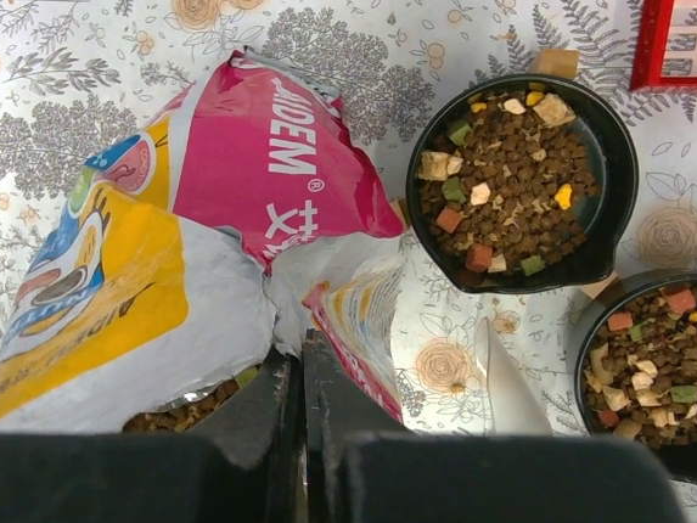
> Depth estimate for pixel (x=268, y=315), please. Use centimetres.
13.1
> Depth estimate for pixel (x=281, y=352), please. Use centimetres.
12.4
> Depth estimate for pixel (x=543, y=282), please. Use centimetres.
33.2
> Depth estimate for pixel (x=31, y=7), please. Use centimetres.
41.0
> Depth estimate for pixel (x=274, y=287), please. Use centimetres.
13.9
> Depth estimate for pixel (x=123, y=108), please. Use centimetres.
41.0
